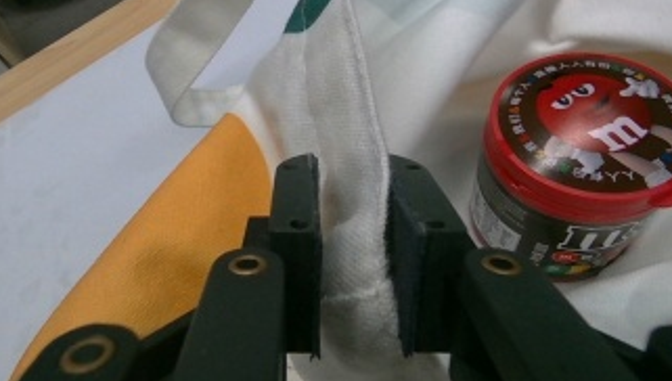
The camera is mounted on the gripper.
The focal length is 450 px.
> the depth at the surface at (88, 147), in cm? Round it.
roughly 29cm
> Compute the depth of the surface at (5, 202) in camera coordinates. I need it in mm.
roughly 272mm
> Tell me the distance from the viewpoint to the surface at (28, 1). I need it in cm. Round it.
roughly 152cm
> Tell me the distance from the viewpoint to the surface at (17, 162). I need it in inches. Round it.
roughly 11in
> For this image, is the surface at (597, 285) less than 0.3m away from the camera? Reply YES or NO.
YES
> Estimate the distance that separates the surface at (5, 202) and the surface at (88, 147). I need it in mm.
roughly 61mm
